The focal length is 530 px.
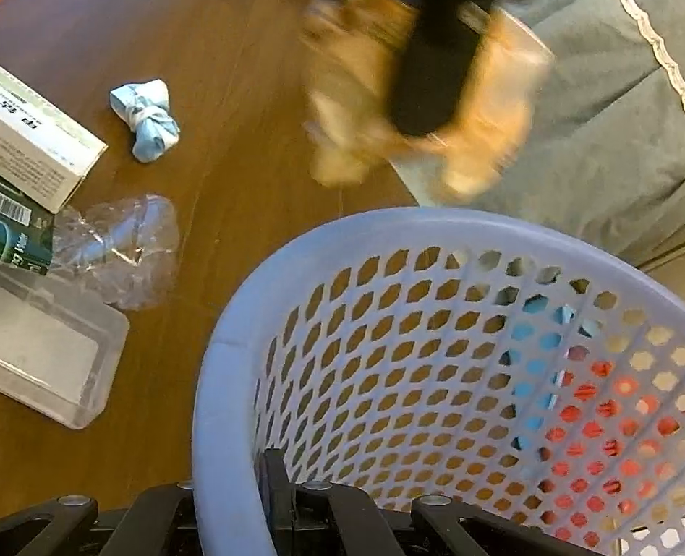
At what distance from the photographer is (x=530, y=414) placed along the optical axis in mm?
216

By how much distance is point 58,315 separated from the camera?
0.764ft

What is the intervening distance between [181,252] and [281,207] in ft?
0.395

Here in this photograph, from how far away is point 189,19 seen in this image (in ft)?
1.536

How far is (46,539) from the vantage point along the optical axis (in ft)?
0.212

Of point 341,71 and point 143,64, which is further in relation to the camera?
point 143,64

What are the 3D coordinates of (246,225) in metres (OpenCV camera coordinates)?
(-0.065, -0.036, 0.373)

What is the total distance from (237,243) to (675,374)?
27.1 cm

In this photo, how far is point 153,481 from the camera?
23.0 centimetres

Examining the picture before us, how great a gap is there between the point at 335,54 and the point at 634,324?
0.492 feet

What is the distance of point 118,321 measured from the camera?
25.7 cm

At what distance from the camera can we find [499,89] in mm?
149

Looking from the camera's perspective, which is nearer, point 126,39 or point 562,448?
point 562,448

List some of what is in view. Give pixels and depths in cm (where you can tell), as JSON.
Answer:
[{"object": "wrapper", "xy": [351, 120], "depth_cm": 14.8}, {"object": "blue wad", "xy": [146, 118], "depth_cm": 32.2}, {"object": "clear lid", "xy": [27, 345]}]

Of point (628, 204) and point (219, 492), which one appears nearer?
point (219, 492)

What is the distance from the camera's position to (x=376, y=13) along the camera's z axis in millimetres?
134

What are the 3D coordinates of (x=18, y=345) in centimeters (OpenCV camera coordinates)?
(-14.1, 2.7, 21.0)

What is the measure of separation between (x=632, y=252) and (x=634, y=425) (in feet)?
1.391
